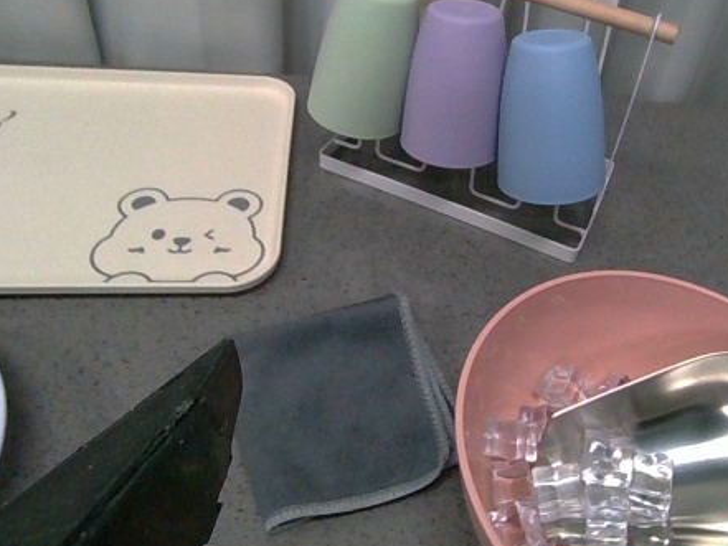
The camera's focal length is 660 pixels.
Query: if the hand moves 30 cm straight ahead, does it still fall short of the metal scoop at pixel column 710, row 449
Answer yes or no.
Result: no
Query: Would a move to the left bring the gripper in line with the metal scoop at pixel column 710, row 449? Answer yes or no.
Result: no
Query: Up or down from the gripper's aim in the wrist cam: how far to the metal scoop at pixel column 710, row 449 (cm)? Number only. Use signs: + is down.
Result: 18.4
